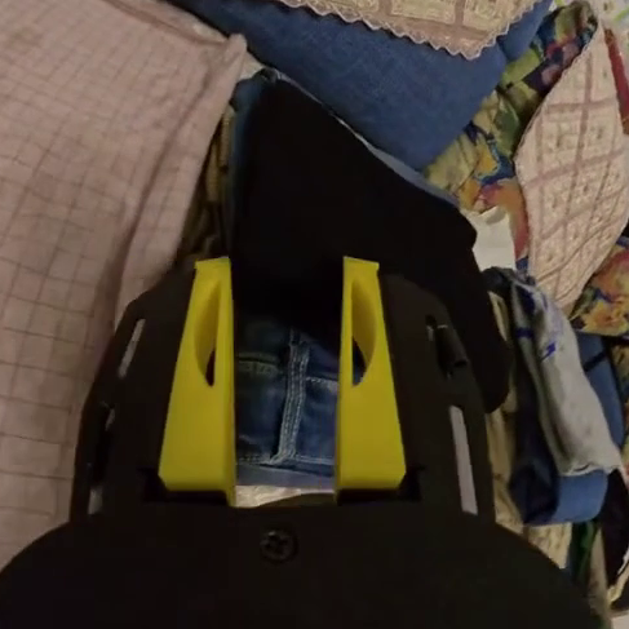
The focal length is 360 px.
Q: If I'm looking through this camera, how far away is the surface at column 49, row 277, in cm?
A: 20.7 cm
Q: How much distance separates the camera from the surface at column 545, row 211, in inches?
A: 34.9 in
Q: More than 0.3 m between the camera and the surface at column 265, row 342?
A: no
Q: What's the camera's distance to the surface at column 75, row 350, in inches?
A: 8.2 in
